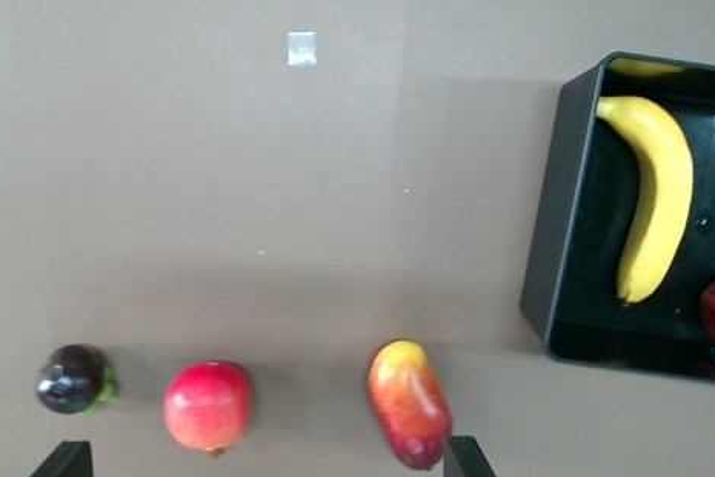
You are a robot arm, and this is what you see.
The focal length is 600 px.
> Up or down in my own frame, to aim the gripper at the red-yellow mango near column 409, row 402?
down
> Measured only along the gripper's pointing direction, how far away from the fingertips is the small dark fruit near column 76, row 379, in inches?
about 14.2 in
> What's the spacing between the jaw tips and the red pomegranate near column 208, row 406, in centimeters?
about 37.5 cm
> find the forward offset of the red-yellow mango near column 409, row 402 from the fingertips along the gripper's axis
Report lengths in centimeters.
about 35.0 cm
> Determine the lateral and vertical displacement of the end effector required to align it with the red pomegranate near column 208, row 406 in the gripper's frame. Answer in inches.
left: 3.1 in, then down: 4.9 in
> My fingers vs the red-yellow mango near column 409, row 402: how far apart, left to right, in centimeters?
right: 9.8 cm
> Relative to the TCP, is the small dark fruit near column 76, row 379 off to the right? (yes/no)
no
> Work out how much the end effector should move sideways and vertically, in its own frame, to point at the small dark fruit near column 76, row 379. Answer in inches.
left: 7.9 in, then down: 4.2 in
